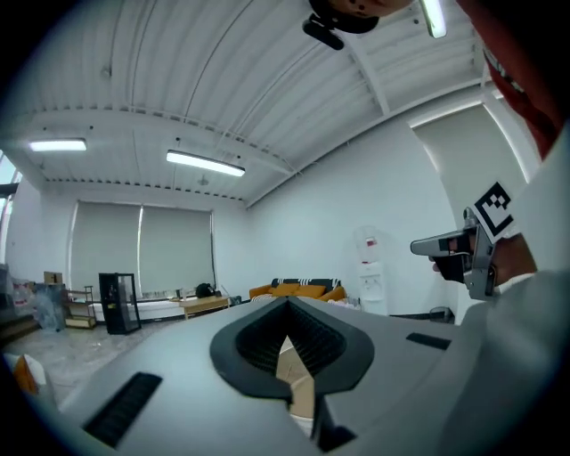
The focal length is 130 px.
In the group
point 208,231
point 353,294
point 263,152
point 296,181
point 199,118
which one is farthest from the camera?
point 208,231

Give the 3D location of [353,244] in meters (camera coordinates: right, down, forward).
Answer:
(0.993, 0.231, 1.868)

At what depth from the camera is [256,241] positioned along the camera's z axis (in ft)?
11.783

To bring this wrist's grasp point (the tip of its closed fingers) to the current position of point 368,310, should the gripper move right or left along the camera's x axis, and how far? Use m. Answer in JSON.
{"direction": "right", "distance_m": 0.988}

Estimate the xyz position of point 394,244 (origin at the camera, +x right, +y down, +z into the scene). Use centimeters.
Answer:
(140.3, 20.1, 145.8)

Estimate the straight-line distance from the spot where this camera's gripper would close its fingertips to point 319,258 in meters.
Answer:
2.272

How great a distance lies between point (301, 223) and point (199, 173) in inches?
88.64

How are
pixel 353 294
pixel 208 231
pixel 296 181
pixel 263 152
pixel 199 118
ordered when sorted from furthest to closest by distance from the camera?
pixel 208 231
pixel 296 181
pixel 263 152
pixel 353 294
pixel 199 118

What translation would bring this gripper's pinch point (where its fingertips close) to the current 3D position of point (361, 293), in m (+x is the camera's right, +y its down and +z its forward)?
(0.913, 0.739, 1.329)

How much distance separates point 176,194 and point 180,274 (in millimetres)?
1862

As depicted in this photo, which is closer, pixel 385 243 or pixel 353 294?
pixel 385 243

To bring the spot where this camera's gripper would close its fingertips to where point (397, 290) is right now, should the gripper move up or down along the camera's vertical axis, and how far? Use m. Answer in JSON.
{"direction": "down", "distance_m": 0.753}

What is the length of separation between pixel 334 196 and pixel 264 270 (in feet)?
7.873

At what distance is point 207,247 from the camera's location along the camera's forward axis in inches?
122.10

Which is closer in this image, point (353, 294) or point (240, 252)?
point (353, 294)

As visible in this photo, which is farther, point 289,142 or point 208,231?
point 208,231

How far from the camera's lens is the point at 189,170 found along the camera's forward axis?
2.133 meters

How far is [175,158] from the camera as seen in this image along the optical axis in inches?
53.80

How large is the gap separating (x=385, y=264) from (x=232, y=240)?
336.1 cm

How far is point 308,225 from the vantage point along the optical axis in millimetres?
2456

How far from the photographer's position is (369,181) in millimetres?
1716

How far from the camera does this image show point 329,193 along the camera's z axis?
216.6 cm

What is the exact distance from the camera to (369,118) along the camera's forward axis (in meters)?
1.452

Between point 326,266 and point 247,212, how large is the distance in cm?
278.6

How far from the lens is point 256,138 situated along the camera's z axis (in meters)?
1.829

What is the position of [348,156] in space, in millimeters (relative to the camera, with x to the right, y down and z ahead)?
(1020, -1183, 1927)

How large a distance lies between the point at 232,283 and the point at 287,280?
150.3 centimetres
